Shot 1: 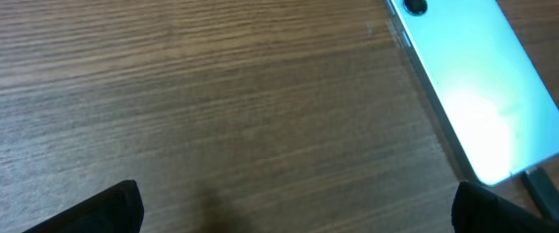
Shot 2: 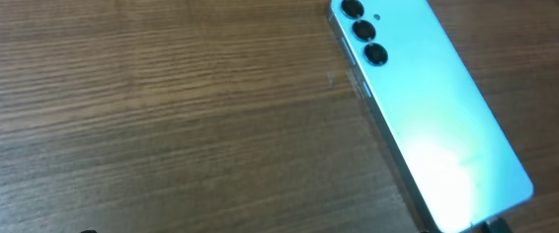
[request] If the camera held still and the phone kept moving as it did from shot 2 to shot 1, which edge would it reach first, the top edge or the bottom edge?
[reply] the top edge
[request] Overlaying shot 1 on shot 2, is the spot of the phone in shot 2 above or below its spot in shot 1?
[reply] below
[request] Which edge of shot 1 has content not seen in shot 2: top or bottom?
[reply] bottom
